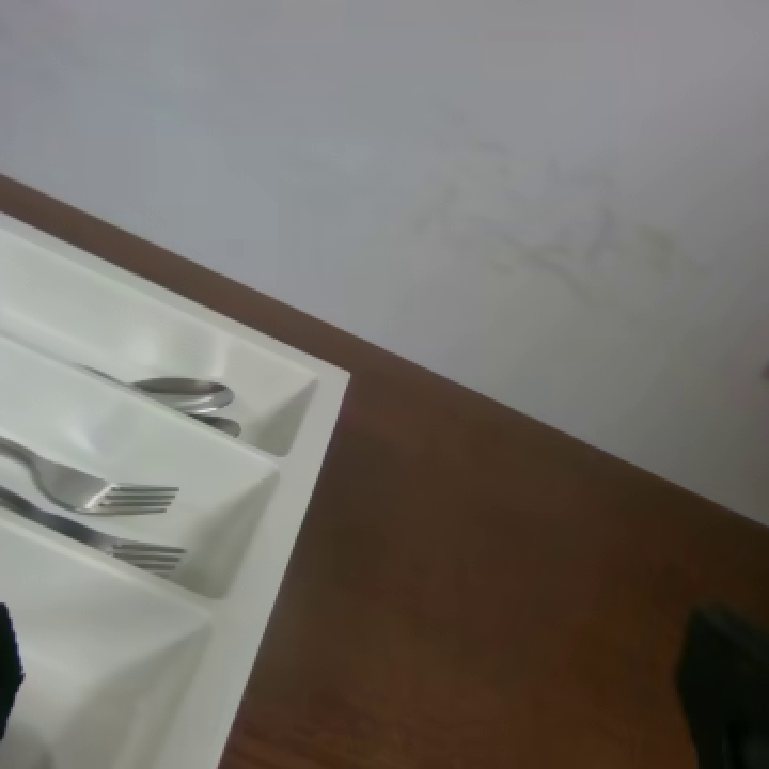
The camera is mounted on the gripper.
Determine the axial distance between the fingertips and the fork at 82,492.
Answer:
Looks like 20.3 cm.
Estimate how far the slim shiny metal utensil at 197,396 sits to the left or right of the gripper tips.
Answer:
8.7 cm to the left, more or less.
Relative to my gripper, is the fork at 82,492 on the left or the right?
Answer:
I'd say left.
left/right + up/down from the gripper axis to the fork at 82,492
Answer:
You'd move 12.3 cm to the left and 11.2 cm down.
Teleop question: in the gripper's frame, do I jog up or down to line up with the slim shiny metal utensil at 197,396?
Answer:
The gripper should go down.
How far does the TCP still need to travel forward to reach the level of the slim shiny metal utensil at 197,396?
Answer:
About 30.2 cm, forward only.
